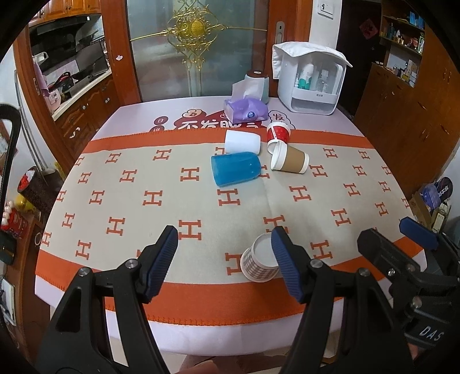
the blue plastic cup @ (x=233, y=168) measured width	6.8 cm.
length of the blue plastic cup @ (x=233, y=168)	11.2 cm.
the blue plastic cup @ (x=233, y=168) camera depth	39.1 cm.
width across the brown paper cup @ (x=289, y=158)	6.3 cm.
range to the brown paper cup @ (x=289, y=158)	41.2 cm.
